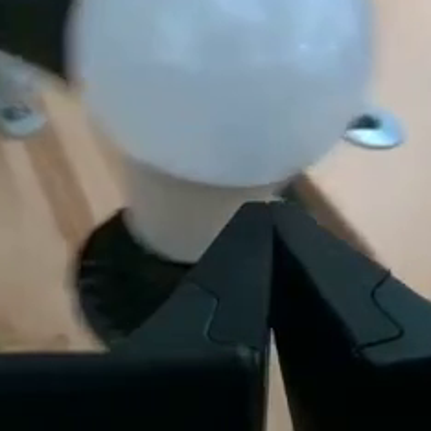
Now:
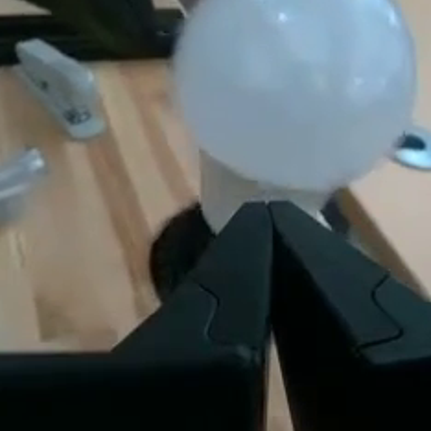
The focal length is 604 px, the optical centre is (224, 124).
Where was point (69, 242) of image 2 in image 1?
[11, 246]
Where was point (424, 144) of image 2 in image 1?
[379, 123]
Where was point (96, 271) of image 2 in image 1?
[42, 276]
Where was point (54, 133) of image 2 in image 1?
out of view
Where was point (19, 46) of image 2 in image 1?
out of view
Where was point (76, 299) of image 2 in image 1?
[21, 307]
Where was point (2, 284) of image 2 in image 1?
out of view
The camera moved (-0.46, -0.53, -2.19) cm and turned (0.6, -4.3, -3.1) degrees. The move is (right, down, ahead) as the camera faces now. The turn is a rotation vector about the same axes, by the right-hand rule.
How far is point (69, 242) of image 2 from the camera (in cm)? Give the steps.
Same point in image 1: (11, 246)
Lens distortion: small
With the camera's turn undone = (11, 246) rotated by (-0.6, 4.3, 3.1) degrees = (54, 239)
Disparity in x = 54 - 69 = -15 px
Pixels from centre = 54 - 224 = -170 px
Depth = (focal length * move right - pixels from centre * move ahead) / disparity = (604 * (-0.46) - (-170) * (-2.19)) / (-15) = (-277.84 - 372.3) / (-15) = -650.14 / (-15) = 43.3 cm
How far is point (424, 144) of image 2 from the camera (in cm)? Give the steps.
Same point in image 1: (379, 123)
Lens distortion: small
With the camera's turn undone = (379, 123) rotated by (-0.6, 4.3, 3.1) degrees = (428, 139)
Disparity in y = 139 - 144 = -5 px, too small to triangulate
Depth: about 59.5 cm
